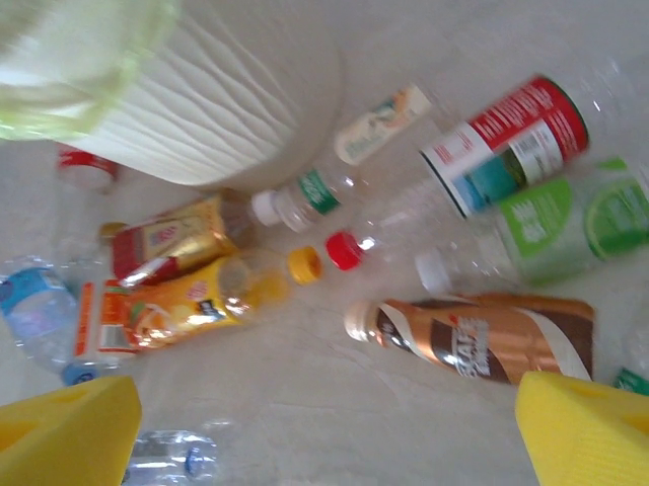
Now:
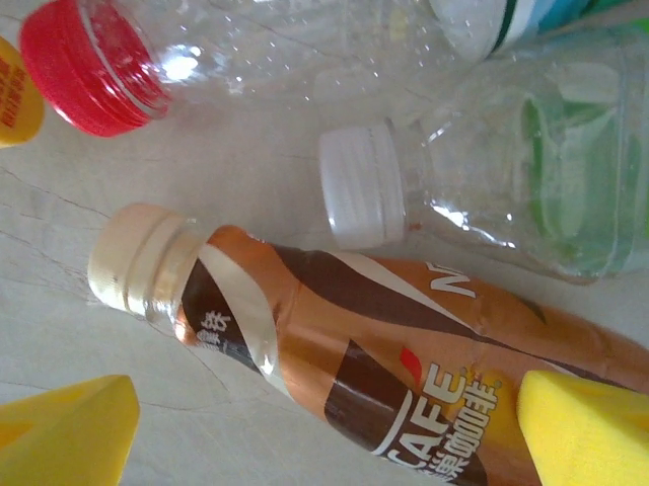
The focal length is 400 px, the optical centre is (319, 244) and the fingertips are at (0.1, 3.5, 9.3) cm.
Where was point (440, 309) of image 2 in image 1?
[465, 301]
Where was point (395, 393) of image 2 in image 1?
[450, 331]
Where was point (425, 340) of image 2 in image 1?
[457, 310]
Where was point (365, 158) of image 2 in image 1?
[431, 260]
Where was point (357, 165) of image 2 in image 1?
[429, 264]
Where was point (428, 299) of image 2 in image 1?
[461, 298]
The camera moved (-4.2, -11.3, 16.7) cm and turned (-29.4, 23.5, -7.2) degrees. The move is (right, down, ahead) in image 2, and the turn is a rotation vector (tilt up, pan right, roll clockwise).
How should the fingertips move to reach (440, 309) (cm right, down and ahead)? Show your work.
Match in image 1: (465, 301)
Lens distortion: small
With the camera's turn undone = (465, 301) rotated by (29.4, -23.5, 7.2) degrees = (300, 96)
Disparity in y = 96 - 309 = -213 px
Pixels from centre = 96 - 244 = -148 px
Depth = (focal length * move down - pixels from centre * move ahead) / disparity = (400 * (-11.3) - (-148) * 16.7) / (-213) = (-4520 - (-2471.6)) / (-213) = -2048.4 / (-213) = 9.6 cm
Right of the camera = (x - centre x) * depth / focal length = (440 - 319) * 9.6 / 400 = 2.9 cm
Down from the camera = (y - centre y) * depth / focal length = (309 - 244) * 9.6 / 400 = 1.6 cm
From the fingertips = (right, down, depth) - fingertips = (2.9, 1.6, 9.6) - (0.1, 3.5, 9.3) = (2.8, -1.9, 0.3) cm
Between the fingers? maybe
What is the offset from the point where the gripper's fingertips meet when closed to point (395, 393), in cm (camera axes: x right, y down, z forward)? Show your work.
Match in image 1: (450, 331)
Lens distortion: small
With the camera's turn undone = (450, 331) rotated by (29.4, -23.5, 7.2) degrees = (281, 124)
Disparity in y = 124 - 393 = -269 px
Pixels from centre = 124 - 244 = -120 px
Depth = (focal length * move down - pixels from centre * move ahead) / disparity = (400 * (-11.3) - (-120) * 16.7) / (-269) = (-4520 - (-2004)) / (-269) = -2516 / (-269) = 9.4 cm
Right of the camera = (x - centre x) * depth / focal length = (395 - 319) * 9.4 / 400 = 1.8 cm
Down from the camera = (y - centre y) * depth / focal length = (393 - 244) * 9.4 / 400 = 3.5 cm
From the fingertips = (right, down, depth) - fingertips = (1.8, 3.5, 9.4) - (0.1, 3.5, 9.3) = (1.7, 0.0, 0.1) cm
Between the fingers? yes
